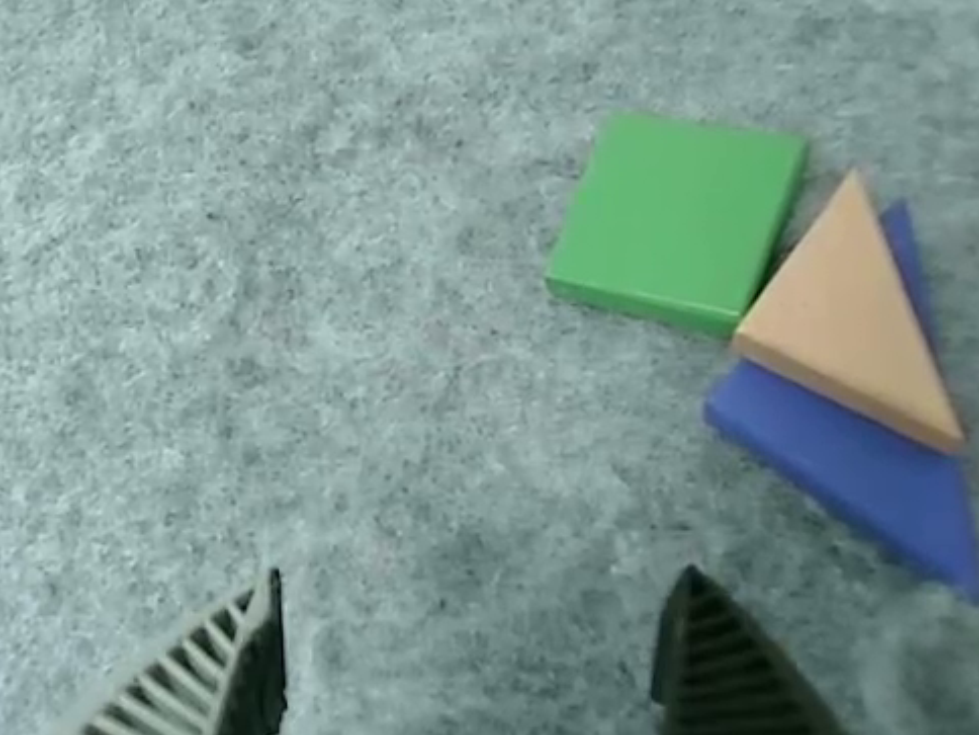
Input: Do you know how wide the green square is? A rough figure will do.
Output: 36 mm.
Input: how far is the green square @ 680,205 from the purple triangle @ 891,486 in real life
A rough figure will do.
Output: 60 mm.
